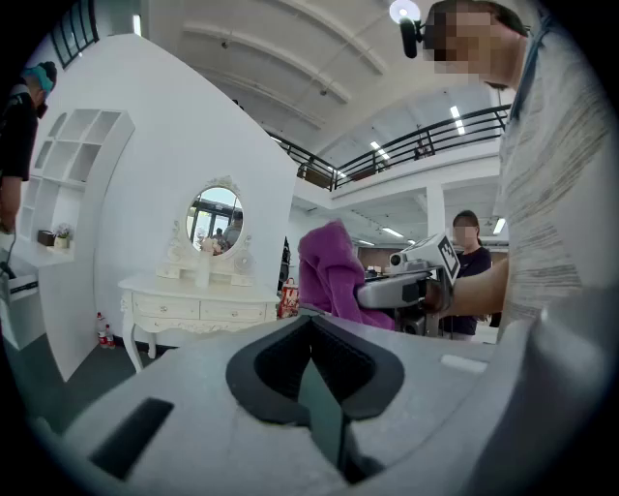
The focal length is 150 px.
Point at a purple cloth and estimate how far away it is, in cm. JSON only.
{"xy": [330, 271], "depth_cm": 13.6}
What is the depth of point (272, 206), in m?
1.326
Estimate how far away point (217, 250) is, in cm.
87.7
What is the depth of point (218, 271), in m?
1.021
